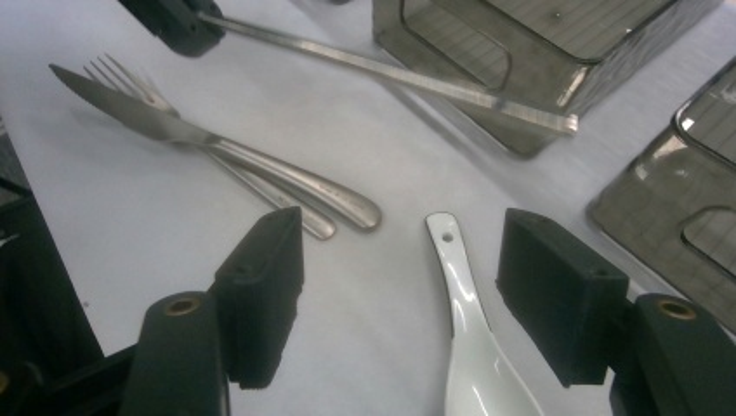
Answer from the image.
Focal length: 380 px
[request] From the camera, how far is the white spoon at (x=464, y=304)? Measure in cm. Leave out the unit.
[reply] 18.0
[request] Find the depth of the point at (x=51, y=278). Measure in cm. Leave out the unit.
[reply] 26.8
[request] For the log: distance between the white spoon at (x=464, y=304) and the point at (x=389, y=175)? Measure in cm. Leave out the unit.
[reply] 8.8
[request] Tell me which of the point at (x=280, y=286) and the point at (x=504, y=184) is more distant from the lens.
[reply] point at (x=504, y=184)
